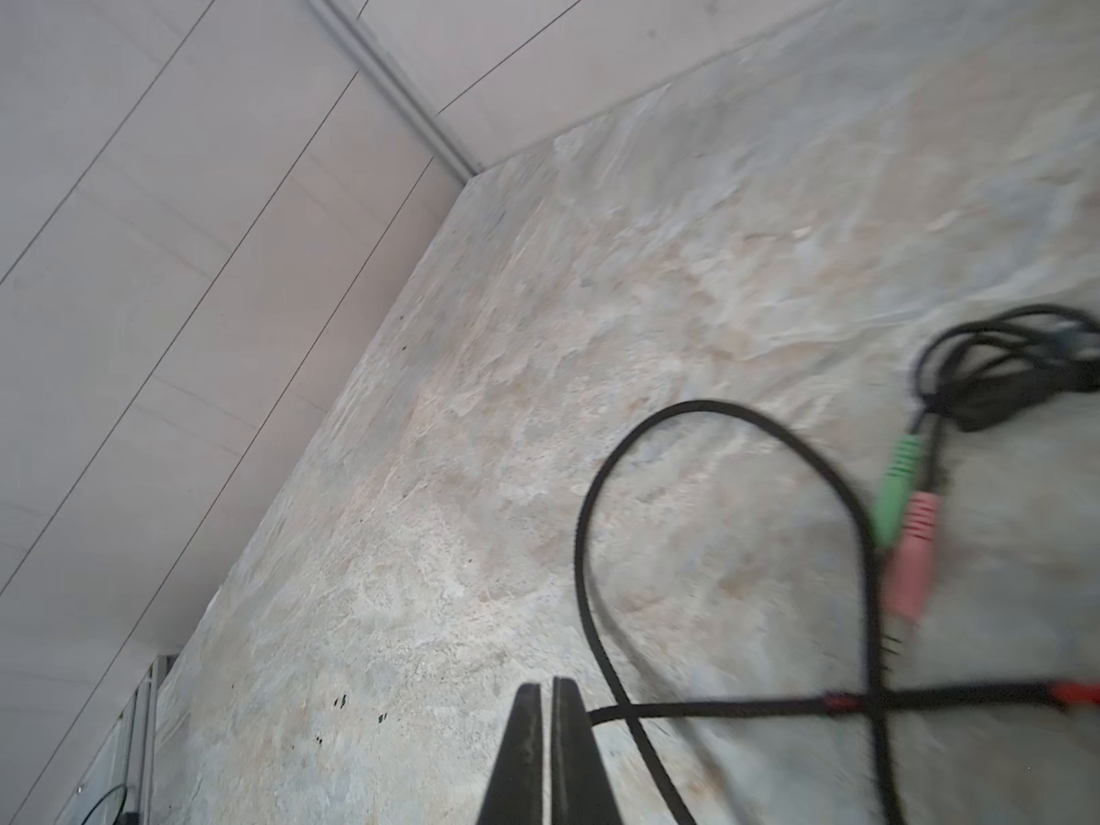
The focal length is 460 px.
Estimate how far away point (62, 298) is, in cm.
47.8
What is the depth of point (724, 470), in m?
0.190
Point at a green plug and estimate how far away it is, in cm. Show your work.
Location: (898, 482)
Opposite edges: (877, 546), (912, 434)
Apparent size = sqrt((912 - 877)^2 + (546 - 434)^2) = 117 px
Real size: about 3.6 cm
Depth = focal length * real size / apparent size = 460 * 3.6 / 117 = 14.2 cm
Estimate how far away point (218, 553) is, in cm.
60.0
